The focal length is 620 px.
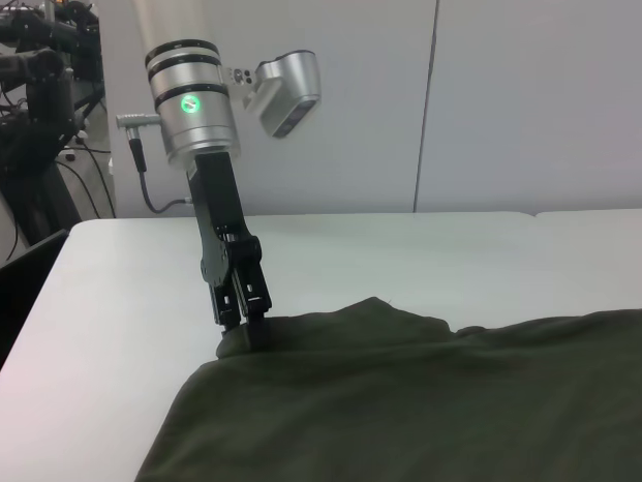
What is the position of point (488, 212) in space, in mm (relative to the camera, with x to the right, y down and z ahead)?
(230, -39, 861)

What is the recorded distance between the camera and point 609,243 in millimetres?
768

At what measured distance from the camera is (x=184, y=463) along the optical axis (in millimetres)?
396

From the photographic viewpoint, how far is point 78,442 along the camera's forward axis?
417 millimetres

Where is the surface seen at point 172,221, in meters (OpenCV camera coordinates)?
(-0.184, -0.024, 0.778)

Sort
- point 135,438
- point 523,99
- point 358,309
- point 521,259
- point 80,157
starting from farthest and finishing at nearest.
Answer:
point 80,157
point 523,99
point 521,259
point 358,309
point 135,438

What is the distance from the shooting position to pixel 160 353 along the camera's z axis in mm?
515

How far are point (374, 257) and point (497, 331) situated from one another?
7.40 inches

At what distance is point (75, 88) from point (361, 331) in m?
1.42

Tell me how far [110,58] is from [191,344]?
396mm

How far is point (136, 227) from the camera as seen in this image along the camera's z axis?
75.7cm

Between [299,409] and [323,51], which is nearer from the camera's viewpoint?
[299,409]

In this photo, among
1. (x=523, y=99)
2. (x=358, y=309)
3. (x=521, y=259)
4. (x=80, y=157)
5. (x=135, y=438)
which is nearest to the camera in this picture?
(x=135, y=438)

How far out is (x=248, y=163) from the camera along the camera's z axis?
82.2 centimetres

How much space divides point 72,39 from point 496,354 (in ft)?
4.14

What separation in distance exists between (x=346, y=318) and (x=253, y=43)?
375mm

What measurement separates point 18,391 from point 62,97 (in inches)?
42.79

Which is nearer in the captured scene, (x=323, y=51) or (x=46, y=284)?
(x=46, y=284)

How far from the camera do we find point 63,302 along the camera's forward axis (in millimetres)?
582

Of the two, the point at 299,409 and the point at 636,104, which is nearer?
the point at 299,409

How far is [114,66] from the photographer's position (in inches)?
29.44

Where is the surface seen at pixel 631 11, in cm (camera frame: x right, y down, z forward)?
(39.5, -29.2, 80.2)

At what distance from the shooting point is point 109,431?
1.405 ft
